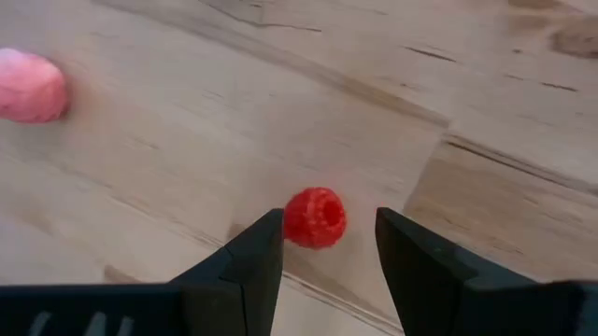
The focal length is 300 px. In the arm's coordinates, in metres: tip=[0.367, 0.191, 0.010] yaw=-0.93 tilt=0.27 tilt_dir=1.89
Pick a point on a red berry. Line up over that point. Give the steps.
Red berry: at (314, 210)
Going straight down, the gripper lands at: (339, 210)
Error right in the image ~ -0.009 m
Error up in the image ~ 0.002 m
Image right, in the arm's axes = (cos(yaw), sin(yaw)) = (cos(-0.93), sin(-0.93)) = (0.598, -0.802)
Image up, in the arm's axes = (-sin(yaw), cos(yaw)) = (0.802, 0.598)
Move = error right * image right + error up * image up = -0.009 * (0.598, -0.802) + 0.002 * (0.802, 0.598) = (-0.004, 0.008) m
Goal = tip + move = (0.367, 0.191) + (-0.004, 0.008) = (0.363, 0.199) m
Distance to move = sqrt((-0.004)**2 + 0.008**2) = 0.009 m
Lined up to begin with (within 0.02 m)? 0.009 < 0.02, so yes
